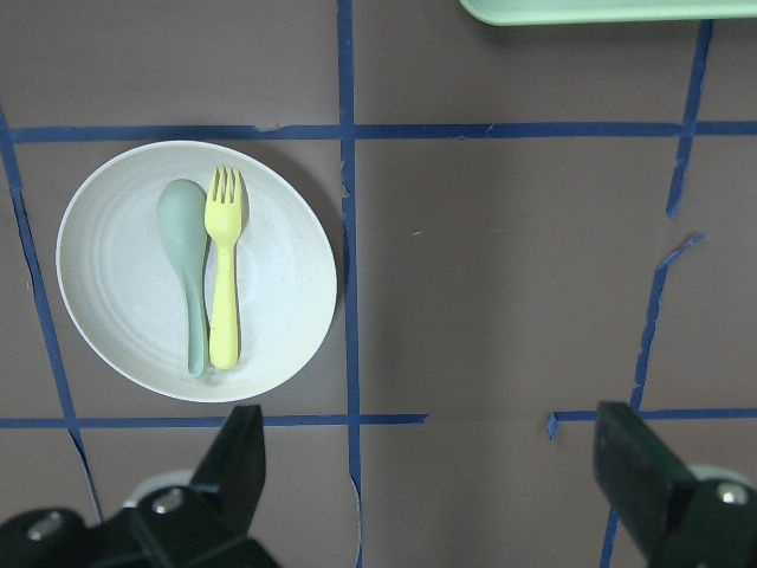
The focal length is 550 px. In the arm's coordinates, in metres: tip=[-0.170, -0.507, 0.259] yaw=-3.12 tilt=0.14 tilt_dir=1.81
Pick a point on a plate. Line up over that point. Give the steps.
Plate: at (116, 278)
Spot straight below the gripper: (399, 213)
Gap right in the image ~ -0.214 m
Gap up in the image ~ -0.043 m
Image right, in the arm's axes = (cos(yaw), sin(yaw)) = (cos(-3.12), sin(-3.12)) = (-1.000, -0.022)
Image up, in the arm's axes = (-sin(yaw), cos(yaw)) = (0.022, -1.000)
Move = gap right * image right + gap up * image up = -0.214 * (-1.000, -0.022) + (-0.043) * (0.022, -1.000) = (0.213, 0.048) m
New position = tip + move = (-0.170, -0.507) + (0.213, 0.048) = (0.043, -0.459) m
Distance to move = sqrt(0.213**2 + 0.048**2) = 0.218 m
Already lined up (within 0.02 m)? 0.218 >= 0.02, so no
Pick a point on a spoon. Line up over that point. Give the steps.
Spoon: at (182, 198)
Spot straight below the gripper: (399, 213)
Gap right in the image ~ -0.153 m
Gap up in the image ~ 0.017 m
Image right, in the arm's axes = (cos(yaw), sin(yaw)) = (cos(-3.12), sin(-3.12)) = (-1.000, -0.022)
Image up, in the arm's axes = (-sin(yaw), cos(yaw)) = (0.022, -1.000)
Move = gap right * image right + gap up * image up = -0.153 * (-1.000, -0.022) + 0.017 * (0.022, -1.000) = (0.153, -0.014) m
New position = tip + move = (-0.170, -0.507) + (0.153, -0.014) = (-0.017, -0.521) m
Distance to move = sqrt(0.153**2 + (-0.014)**2) = 0.154 m
Already lined up (within 0.02 m)? 0.154 >= 0.02, so no
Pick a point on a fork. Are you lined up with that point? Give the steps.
Fork: at (225, 195)
Spot straight below the gripper: (399, 213)
Gap right in the image ~ -0.123 m
Gap up in the image ~ 0.019 m
Image right, in the arm's axes = (cos(yaw), sin(yaw)) = (cos(-3.12), sin(-3.12)) = (-1.000, -0.022)
Image up, in the arm's axes = (-sin(yaw), cos(yaw)) = (0.022, -1.000)
Move = gap right * image right + gap up * image up = -0.123 * (-1.000, -0.022) + 0.019 * (0.022, -1.000) = (0.123, -0.016) m
New position = tip + move = (-0.170, -0.507) + (0.123, -0.016) = (-0.047, -0.523) m
Distance to move = sqrt(0.123**2 + (-0.016)**2) = 0.124 m
Lined up (within 0.02 m)? 0.124 >= 0.02, so no
